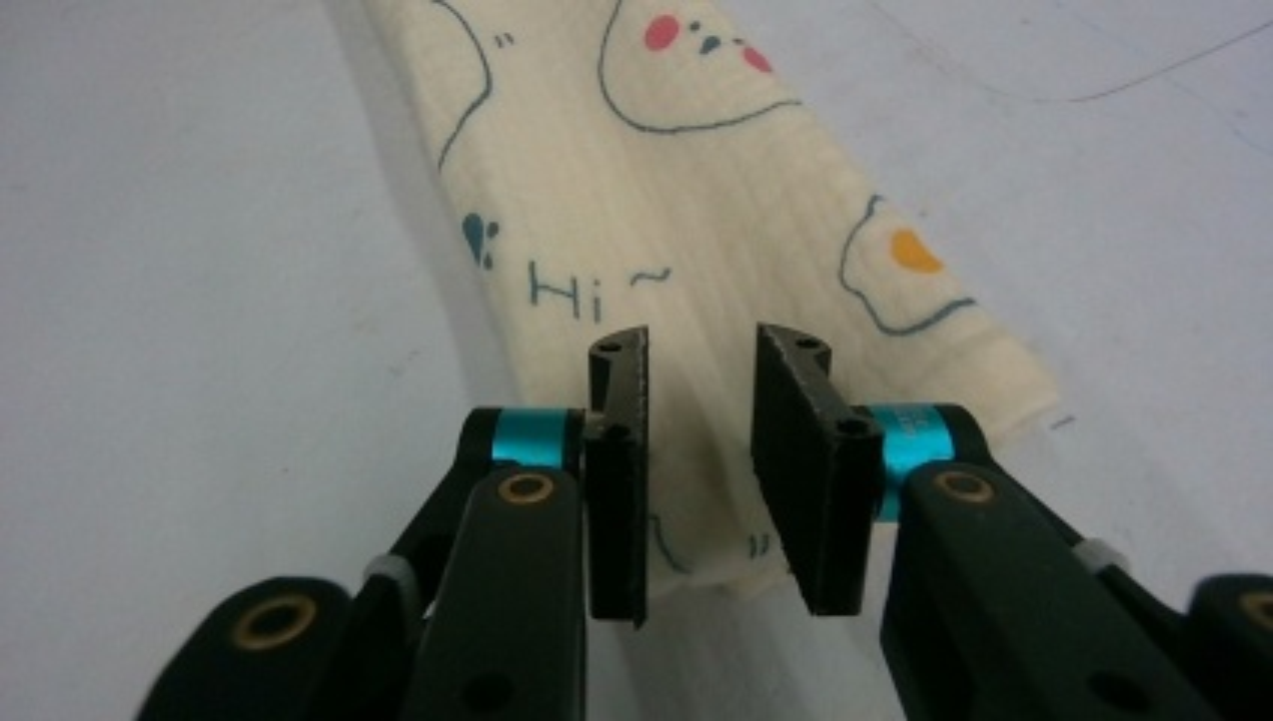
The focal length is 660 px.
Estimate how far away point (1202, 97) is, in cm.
14.1
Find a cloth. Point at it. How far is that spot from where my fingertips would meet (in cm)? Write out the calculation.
Where the fingertips would meet: at (687, 398), depth ≈ 11.2 cm
Cloth: at (665, 202), depth ≈ 13.3 cm
Ahead = object depth - fingertip depth = 13.3 - 11.2 = 2.1 cm
Right of the fingertips ≈ -0.3 cm
Down from the fingertips ≈ -3.8 cm
Total distance = sqrt(ahead^2 + right^2 + down^2) = sqrt(2.1^2 + (-0.3)^2 + (-3.8)^2) = 4.4 cm
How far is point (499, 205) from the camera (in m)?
0.14
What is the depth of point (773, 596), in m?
0.10
